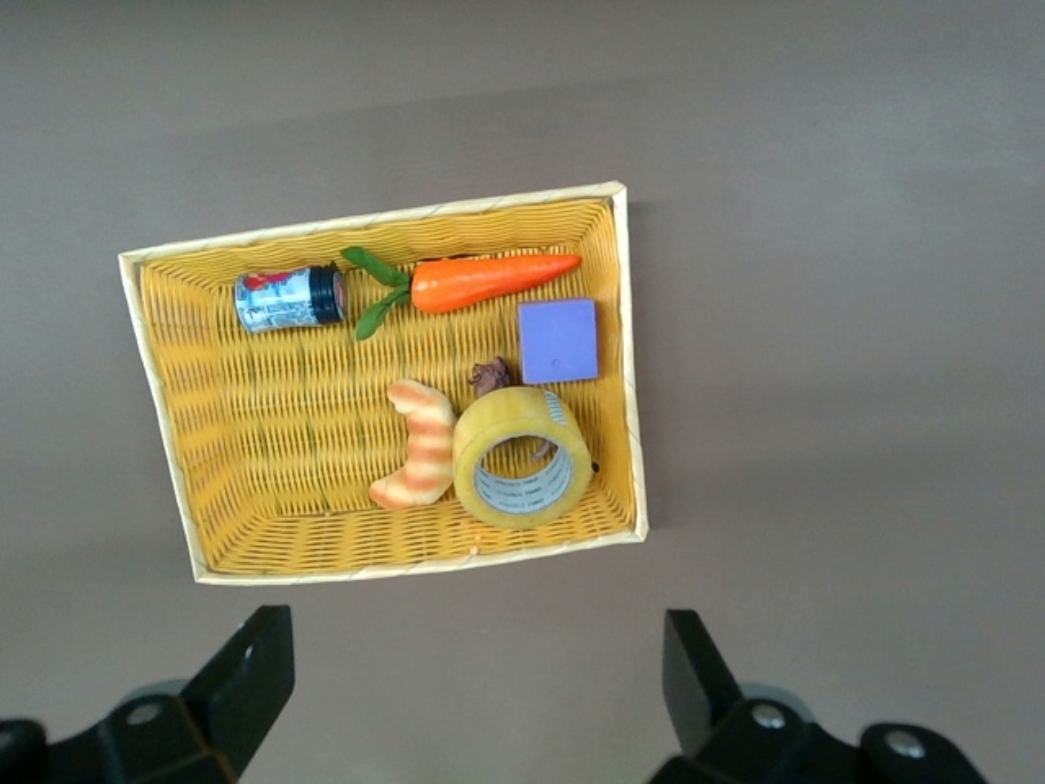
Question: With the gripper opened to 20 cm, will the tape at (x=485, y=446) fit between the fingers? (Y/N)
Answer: Y

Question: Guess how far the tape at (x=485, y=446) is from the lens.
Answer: 49.0 cm

